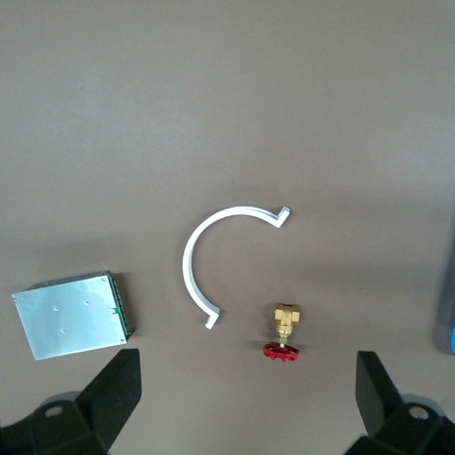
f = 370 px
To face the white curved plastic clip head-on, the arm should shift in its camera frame up.
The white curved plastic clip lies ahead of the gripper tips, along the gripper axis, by 32.5 cm.
